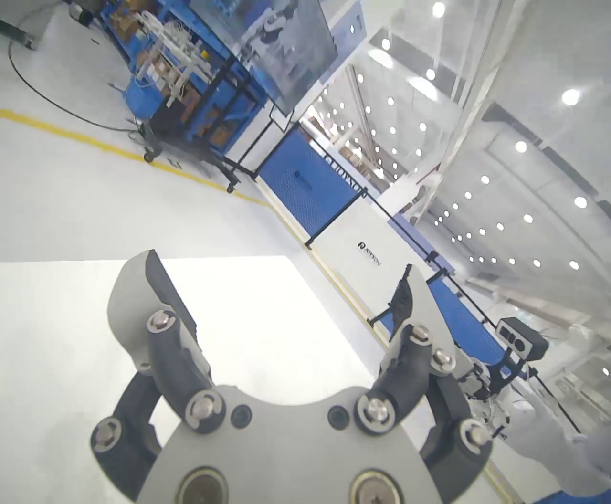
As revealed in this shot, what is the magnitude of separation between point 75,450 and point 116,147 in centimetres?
209.3

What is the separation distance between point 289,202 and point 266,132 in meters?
1.059

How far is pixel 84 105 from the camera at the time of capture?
1.663 meters

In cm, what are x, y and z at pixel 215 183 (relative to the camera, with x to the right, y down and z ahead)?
(-87.9, -83.6, 260.1)

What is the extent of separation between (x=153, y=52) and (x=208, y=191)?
60.00 inches

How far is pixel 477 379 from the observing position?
318 mm

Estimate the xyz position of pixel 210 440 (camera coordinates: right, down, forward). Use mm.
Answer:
(-19, 44, 52)

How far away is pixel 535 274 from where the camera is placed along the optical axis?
5.487 metres

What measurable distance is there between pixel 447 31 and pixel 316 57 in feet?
8.248

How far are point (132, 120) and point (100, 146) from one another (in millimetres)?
852

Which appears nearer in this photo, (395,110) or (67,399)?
(67,399)

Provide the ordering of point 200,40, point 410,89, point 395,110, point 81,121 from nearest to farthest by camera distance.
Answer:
point 81,121, point 200,40, point 410,89, point 395,110

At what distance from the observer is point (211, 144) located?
276.4cm

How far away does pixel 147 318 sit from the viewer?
0.077 metres

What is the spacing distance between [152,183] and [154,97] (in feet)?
3.658

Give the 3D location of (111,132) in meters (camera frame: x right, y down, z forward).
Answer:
(-1.432, -0.979, 1.718)

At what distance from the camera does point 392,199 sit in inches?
211.40

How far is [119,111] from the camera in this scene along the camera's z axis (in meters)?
2.036

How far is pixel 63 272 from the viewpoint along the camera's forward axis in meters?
0.260

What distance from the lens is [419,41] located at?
336.6 centimetres

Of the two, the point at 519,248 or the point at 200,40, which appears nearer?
the point at 200,40

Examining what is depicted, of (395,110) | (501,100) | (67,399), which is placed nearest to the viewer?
(67,399)
